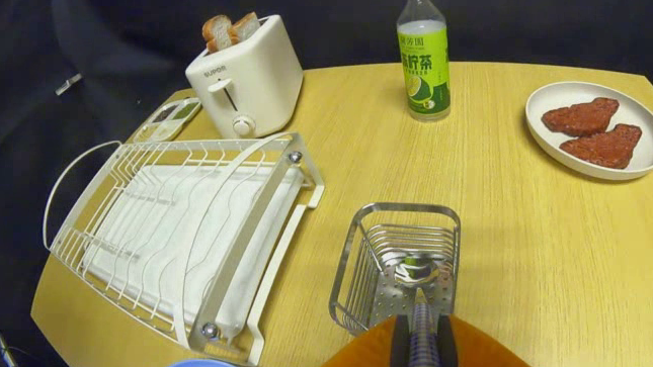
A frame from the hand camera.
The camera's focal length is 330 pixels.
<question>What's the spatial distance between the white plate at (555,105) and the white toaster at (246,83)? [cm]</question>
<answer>roughly 42.9 cm</answer>
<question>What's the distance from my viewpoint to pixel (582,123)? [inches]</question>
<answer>roughly 12.5 in</answer>
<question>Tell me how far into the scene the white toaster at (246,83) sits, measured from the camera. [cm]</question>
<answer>roughly 43.2 cm</answer>
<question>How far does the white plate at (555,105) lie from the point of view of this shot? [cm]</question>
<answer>roughly 36.5 cm</answer>
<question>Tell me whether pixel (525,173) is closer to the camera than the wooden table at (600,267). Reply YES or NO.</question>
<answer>NO</answer>
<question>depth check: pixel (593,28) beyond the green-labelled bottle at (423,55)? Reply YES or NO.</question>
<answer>YES</answer>
